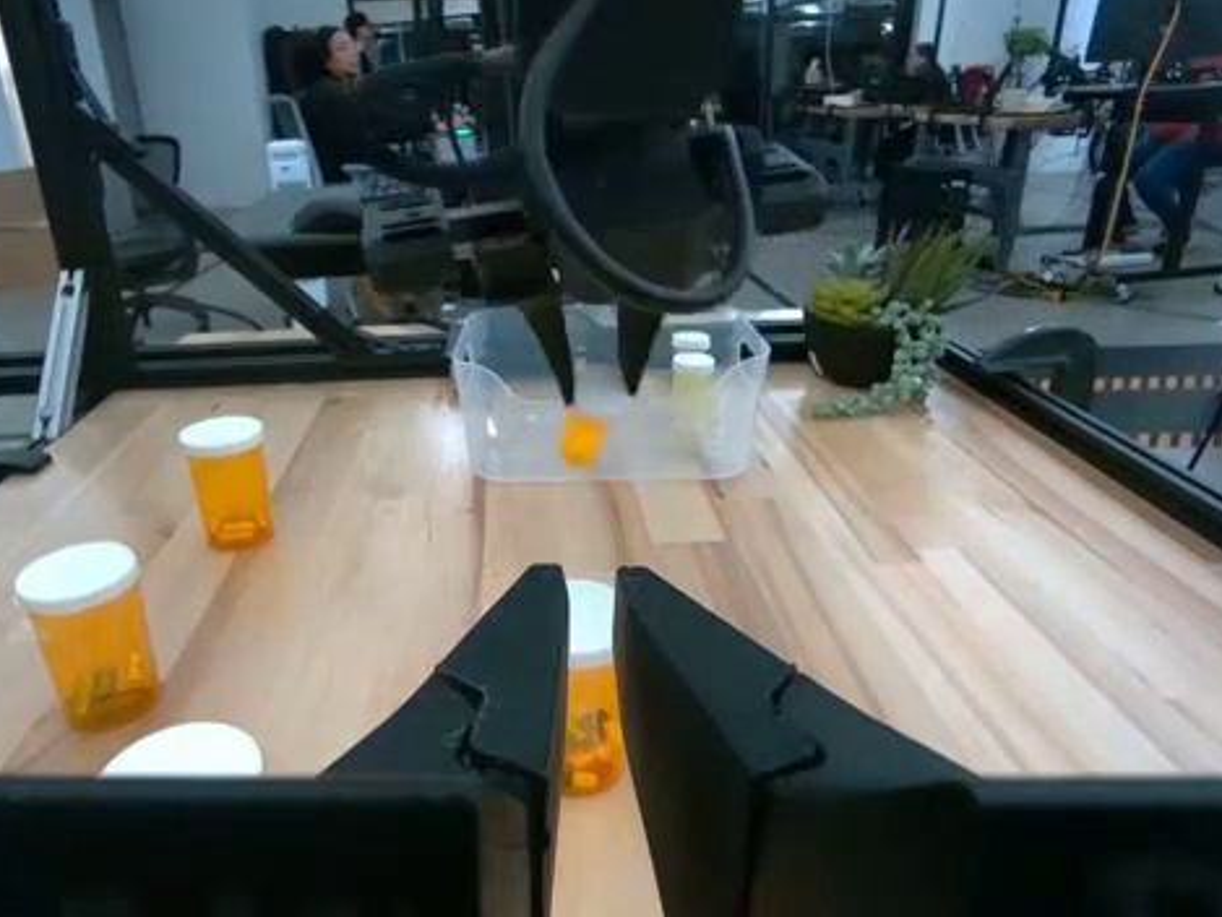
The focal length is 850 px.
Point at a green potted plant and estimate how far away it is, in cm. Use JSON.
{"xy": [850, 347], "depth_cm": 66.0}
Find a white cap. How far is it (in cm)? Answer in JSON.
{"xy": [87, 574], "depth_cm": 33.0}
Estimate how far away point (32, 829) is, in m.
0.036
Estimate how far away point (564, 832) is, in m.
0.286
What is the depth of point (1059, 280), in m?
3.726
